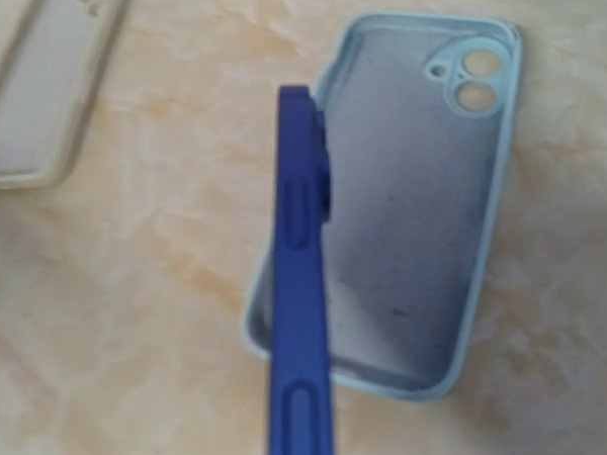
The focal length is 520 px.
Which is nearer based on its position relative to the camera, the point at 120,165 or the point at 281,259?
the point at 281,259

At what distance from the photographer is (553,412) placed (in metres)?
0.151

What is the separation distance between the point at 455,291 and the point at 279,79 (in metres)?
0.120

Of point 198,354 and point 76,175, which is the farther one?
point 76,175

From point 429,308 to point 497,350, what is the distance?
27 mm

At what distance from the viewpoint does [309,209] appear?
3.30 inches

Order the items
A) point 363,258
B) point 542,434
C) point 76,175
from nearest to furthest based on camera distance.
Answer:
point 542,434
point 363,258
point 76,175

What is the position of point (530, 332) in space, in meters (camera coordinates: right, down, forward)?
(0.075, 0.035, 0.162)

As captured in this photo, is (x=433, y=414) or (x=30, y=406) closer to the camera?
(x=433, y=414)

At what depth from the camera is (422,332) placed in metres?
0.170

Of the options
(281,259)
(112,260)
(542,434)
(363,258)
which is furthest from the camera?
(112,260)

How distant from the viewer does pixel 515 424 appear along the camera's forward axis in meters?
0.153

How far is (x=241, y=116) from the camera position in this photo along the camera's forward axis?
0.727 ft

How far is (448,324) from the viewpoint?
6.63 inches

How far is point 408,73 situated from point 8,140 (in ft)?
0.684

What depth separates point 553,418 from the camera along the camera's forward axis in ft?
0.494

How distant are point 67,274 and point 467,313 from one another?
0.544 ft

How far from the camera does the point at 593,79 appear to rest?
0.188 metres

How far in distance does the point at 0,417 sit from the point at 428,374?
179mm

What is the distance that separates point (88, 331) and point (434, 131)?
161 millimetres

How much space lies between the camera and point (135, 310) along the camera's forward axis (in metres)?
0.200

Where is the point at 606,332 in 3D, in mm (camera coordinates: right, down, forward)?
(101, 35, 156)

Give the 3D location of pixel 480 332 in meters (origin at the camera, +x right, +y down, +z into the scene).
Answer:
(0.059, 0.035, 0.166)
